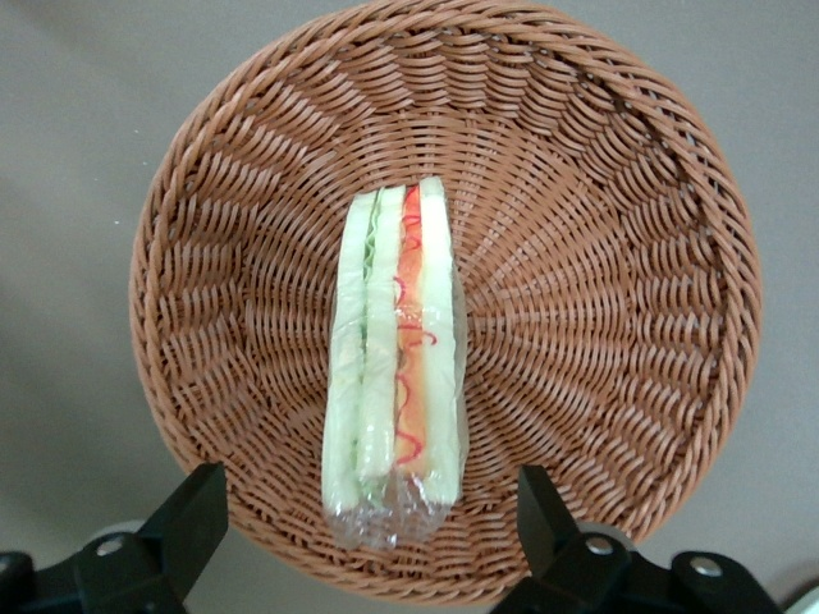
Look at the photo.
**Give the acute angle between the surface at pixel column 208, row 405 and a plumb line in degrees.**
~33°.

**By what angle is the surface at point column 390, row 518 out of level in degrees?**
~8°.

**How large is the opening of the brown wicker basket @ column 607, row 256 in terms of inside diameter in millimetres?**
~273 mm.

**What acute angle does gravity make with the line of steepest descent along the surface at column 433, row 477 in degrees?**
~64°.

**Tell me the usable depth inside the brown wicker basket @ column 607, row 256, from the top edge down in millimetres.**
~45 mm.

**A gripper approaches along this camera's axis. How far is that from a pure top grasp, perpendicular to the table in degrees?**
~12°.

